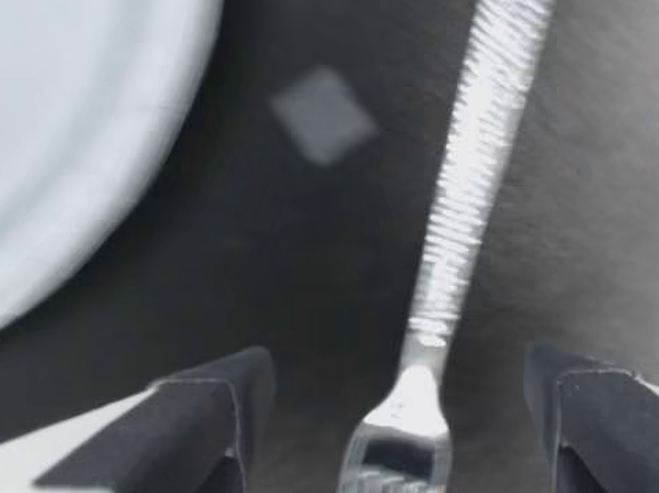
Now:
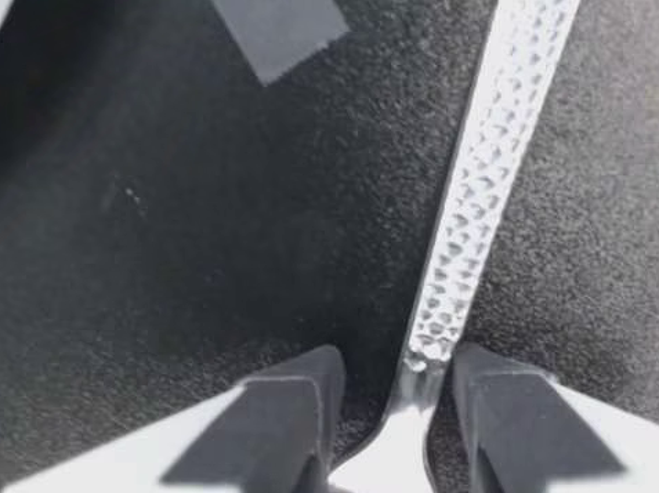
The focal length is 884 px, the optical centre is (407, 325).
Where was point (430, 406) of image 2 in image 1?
[443, 364]
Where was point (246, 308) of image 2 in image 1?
[320, 312]
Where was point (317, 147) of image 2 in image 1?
[361, 204]
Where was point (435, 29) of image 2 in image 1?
[437, 128]
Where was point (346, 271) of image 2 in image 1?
[384, 283]
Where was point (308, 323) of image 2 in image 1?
[362, 319]
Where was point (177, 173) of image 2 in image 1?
[272, 227]
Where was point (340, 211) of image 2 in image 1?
[378, 245]
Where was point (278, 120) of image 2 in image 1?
[335, 189]
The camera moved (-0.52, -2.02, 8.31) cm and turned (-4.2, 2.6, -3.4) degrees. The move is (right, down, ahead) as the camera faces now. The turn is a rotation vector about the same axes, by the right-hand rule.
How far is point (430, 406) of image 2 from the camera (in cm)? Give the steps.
Match in image 1: (443, 364)
Lens distortion: small
Corrected for the turn = (443, 364) rotated by (4.2, -2.6, 3.4) degrees = (402, 300)
Parallax in y = 300 − 406 = -106 px
Pixels from centre = 300 − 325 = -25 px
Depth = (focal length × move down − pixels from centre × move ahead) ÷ parallax = (884 × (-2.02) − (-25) × 8.31) ÷ (-106) = (-1785.68 − (-207.75)) ÷ (-106) = -1577.93 ÷ (-106) = 14.9 cm
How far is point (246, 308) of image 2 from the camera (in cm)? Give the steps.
Match in image 1: (320, 312)
Lens distortion: small
Corrected for the turn = (320, 312) rotated by (4.2, -2.6, 3.4) degrees = (282, 240)
Parallax in y = 240 − 308 = -68 px
Pixels from centre = 240 − 325 = -85 px
Depth = (focal length × move down − pixels from centre × move ahead) ÷ parallax = (884 × (-2.02) − (-85) × 8.31) ÷ (-68) = (-1785.68 − (-706.35)) ÷ (-68) = -1079.33 ÷ (-68) = 15.9 cm
